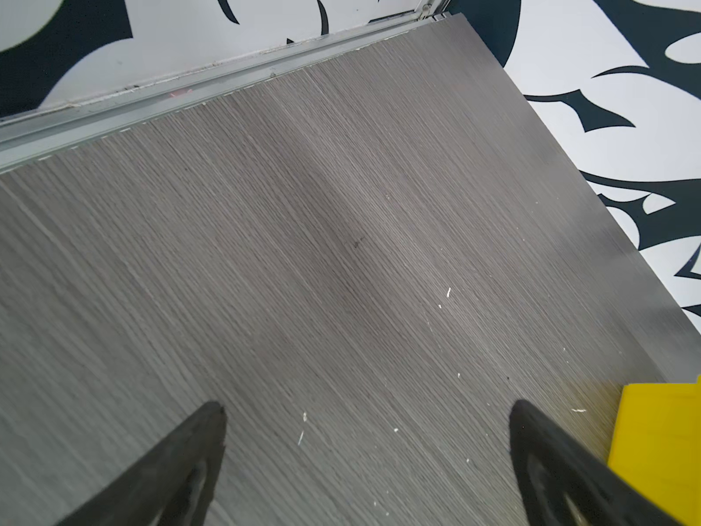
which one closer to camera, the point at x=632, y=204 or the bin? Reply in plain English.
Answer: Between the bin and the point at x=632, y=204, the nearer to the camera turns out to be the bin.
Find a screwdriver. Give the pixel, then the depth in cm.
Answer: The camera can't see the screwdriver from here.
